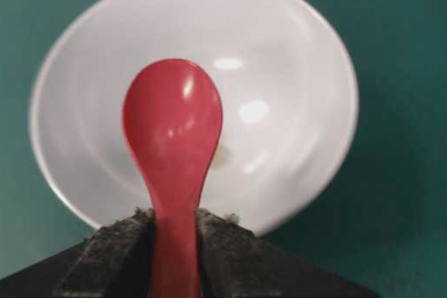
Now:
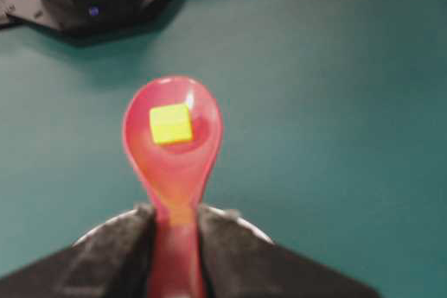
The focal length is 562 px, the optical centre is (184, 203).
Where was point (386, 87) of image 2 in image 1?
out of view
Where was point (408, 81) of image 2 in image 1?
out of view
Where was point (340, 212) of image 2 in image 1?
[394, 1]
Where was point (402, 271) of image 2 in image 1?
out of view
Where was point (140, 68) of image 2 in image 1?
out of view
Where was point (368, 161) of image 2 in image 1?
out of view
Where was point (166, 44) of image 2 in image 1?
out of view
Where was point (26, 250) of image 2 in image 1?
[28, 26]
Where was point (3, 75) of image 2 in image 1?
out of view
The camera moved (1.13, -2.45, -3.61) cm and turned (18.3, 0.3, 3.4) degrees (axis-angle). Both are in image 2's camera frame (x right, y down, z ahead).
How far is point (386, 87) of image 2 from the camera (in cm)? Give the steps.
Match in image 1: out of view, so can't triangulate
Depth by eye ≈ 49.4 cm
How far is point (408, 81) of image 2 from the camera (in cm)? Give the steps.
Match in image 1: out of view, so can't triangulate
Depth by eye ≈ 49.5 cm
